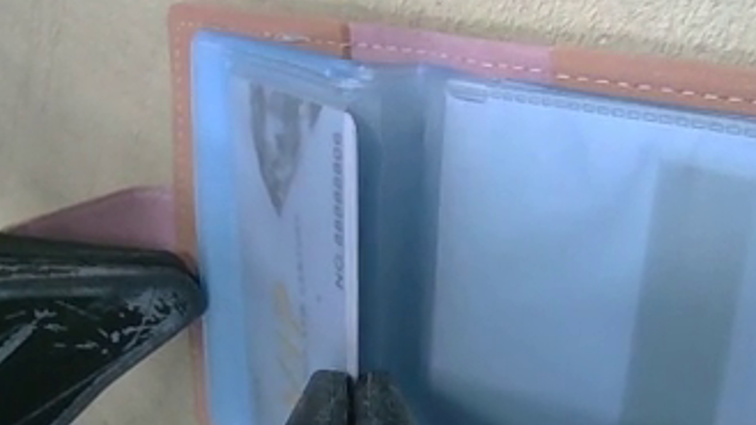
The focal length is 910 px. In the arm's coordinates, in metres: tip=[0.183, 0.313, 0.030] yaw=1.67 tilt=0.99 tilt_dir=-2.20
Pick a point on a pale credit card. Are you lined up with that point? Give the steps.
Pale credit card: pixel (295, 182)
Where the gripper would land if lowered straight down: (438, 358)
Offset right in the image ≈ -0.019 m
Offset up in the image ≈ 0.032 m
Image right, in the arm's axes = (cos(yaw), sin(yaw)) = (cos(1.67), sin(1.67)) = (-0.099, 0.995)
Image up, in the arm's axes = (-sin(yaw), cos(yaw)) = (-0.995, -0.099)
Move = offset right × image right + offset up × image up = -0.019 × (-0.099, 0.995) + 0.032 × (-0.995, -0.099) = (-0.030, -0.022) m
New position = tip + move = (0.183, 0.313) + (-0.030, -0.022) = (0.153, 0.291) m
Distance to move = √((-0.030)² + (-0.022)²) = 0.037 m
Lined up (within 0.02 m)? 0.037 ≥ 0.02, so no
